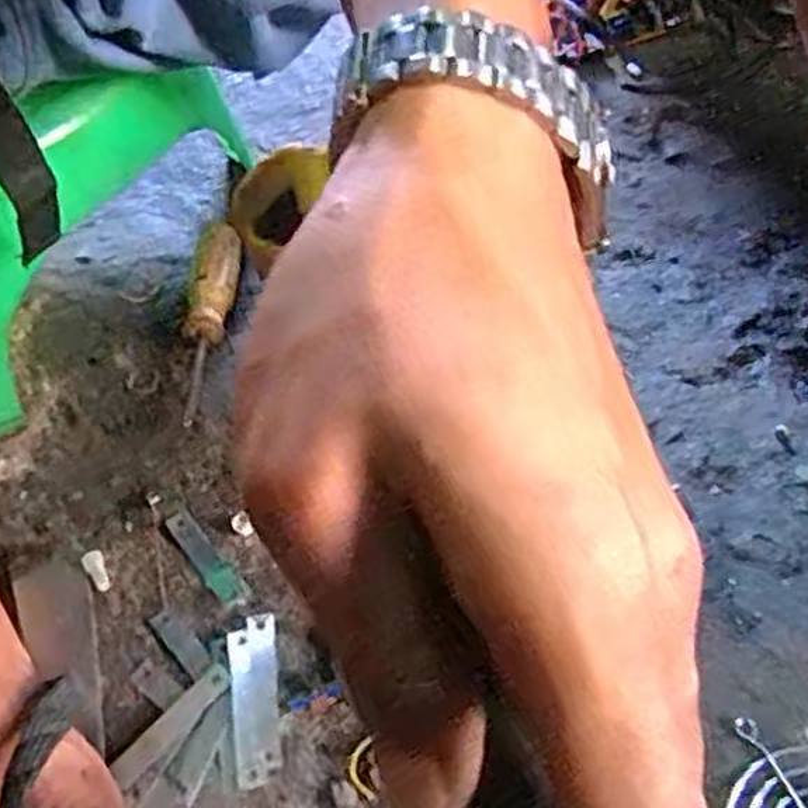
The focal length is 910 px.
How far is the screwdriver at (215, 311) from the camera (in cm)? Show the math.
Edges: (228, 222), (184, 426)
True span across the view ≈ 11.9 cm
Apparent span = √((228 − 184)² + (426 − 222)²) = 209 px
Distance from the camera = focal length × true span ÷ apparent span = 910 × 11.9 ÷ 209 = 51.8 cm
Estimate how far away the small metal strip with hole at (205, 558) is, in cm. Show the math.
Edges: (170, 515), (242, 604)
True span across the view ≈ 5.2 cm
Apparent span = √((242 − 170)² + (604 − 515)²) = 114 px
Distance from the camera = focal length × true span ÷ apparent span = 910 × 5.2 ÷ 114 = 41.5 cm
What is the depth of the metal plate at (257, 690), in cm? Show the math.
Edges: (250, 617), (261, 787)
True span across the view ≈ 7.0 cm
Apparent span = √((261 − 250)² + (787 − 617)²) = 170 px
Distance from the camera = focal length × true span ÷ apparent span = 910 × 7.0 ÷ 170 = 37.5 cm
